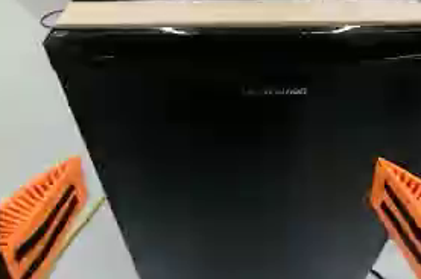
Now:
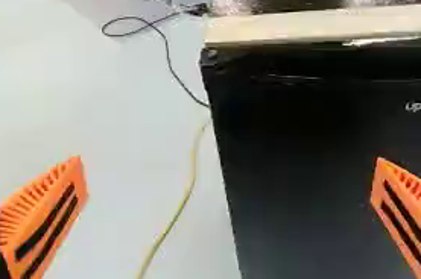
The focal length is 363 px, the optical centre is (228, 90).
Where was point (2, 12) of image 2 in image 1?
out of view
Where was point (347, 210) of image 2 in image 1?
[217, 193]
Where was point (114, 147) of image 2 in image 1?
[39, 140]
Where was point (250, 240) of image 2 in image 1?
[133, 225]
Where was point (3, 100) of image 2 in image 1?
out of view
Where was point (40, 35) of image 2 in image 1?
out of view
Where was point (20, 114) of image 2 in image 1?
out of view
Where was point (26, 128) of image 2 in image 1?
out of view
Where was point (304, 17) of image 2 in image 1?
[159, 5]
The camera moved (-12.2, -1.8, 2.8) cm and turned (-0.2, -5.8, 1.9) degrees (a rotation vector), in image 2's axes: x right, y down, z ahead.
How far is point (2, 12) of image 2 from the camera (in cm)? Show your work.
Match in image 1: out of view, so can't triangulate
Depth by eye ≈ 234.2 cm
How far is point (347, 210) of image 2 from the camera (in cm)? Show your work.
Match in image 1: (217, 193)
Lens distortion: small
Corrected for the turn = (217, 193) rotated by (0.2, 5.8, -1.9) degrees = (257, 192)
Disparity in x = 257 - 347 = -90 px
Pixels from centre = 257 - 228 = 29 px
Depth = (focal length * move right - pixels from centre * move ahead) / disparity = (363 * (-12.2) - 29 * 2.8) / (-90) = (-4428.6 - 81.2) / (-90) = -4509.8 / (-90) = 50.1 cm
